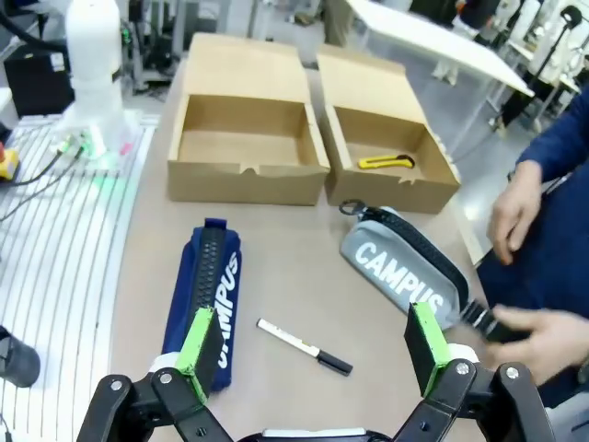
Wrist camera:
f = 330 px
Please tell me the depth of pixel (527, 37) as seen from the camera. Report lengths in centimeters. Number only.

273.9

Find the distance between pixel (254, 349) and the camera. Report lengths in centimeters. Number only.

39.0

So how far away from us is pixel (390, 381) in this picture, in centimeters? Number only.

41.4

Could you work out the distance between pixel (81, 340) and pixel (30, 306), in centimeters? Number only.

21.2

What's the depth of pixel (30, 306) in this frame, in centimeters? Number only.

42.9

